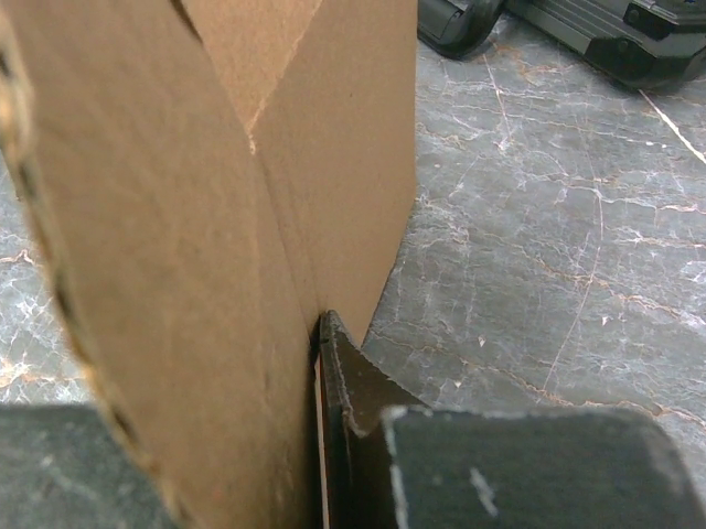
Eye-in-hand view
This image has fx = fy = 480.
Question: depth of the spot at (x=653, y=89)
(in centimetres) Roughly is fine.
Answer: The spot at (x=653, y=89) sits about 29cm away.

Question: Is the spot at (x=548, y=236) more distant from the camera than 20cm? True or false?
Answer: true

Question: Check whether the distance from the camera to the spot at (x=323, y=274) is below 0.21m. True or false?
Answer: true

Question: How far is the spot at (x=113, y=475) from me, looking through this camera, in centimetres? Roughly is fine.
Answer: The camera is 3cm from the spot at (x=113, y=475).

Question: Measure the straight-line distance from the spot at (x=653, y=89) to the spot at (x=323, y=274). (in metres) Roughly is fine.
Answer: Around 0.26m.

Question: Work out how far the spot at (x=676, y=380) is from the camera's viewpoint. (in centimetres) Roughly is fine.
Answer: Around 22cm.

